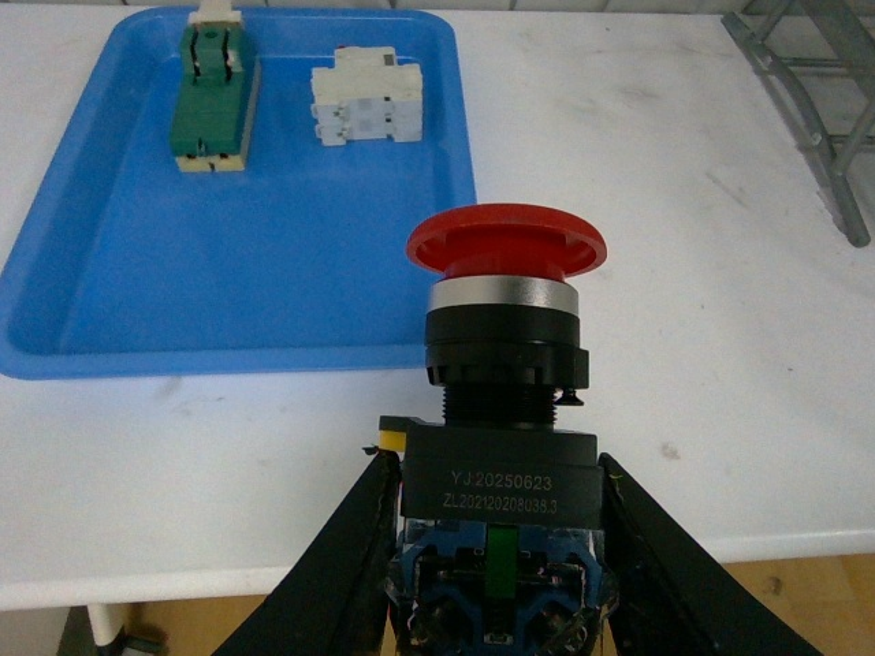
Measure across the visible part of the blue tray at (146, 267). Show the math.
Actual span ~ 25.8 cm
Edges: (38, 193), (473, 193)
Span in pixels = 473 - 38 = 435 px
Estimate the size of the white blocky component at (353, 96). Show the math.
Actual span ~ 7.4 cm
Edges: (313, 96), (421, 96)
Span in pixels = 421 - 313 = 108 px
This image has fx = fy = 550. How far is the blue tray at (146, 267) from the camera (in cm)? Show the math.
Depth = focal length * actual span / span in pixels = 550 * 25.8 / 435 = 32.6 cm
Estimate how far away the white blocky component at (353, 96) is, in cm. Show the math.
Depth = focal length * actual span / span in pixels = 550 * 7.4 / 108 = 37.7 cm
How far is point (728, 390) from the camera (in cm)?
31.2
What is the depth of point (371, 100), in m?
0.373
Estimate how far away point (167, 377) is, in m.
0.298
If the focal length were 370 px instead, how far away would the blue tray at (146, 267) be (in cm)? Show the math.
Depth = focal length * actual span / span in pixels = 370 * 25.8 / 435 = 21.9 cm
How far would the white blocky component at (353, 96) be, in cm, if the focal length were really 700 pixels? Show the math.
Depth = focal length * actual span / span in pixels = 700 * 7.4 / 108 = 48.0 cm
